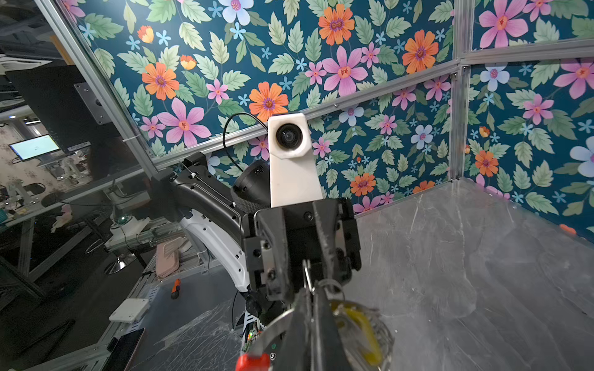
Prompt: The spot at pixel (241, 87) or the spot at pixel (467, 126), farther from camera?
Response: That's the spot at pixel (467, 126).

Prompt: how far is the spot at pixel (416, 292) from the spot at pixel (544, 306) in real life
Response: Estimated: 22.4cm.

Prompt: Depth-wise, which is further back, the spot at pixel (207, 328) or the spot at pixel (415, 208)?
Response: My answer is the spot at pixel (415, 208).

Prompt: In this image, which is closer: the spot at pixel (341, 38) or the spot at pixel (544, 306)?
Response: It looks like the spot at pixel (544, 306) is nearer.

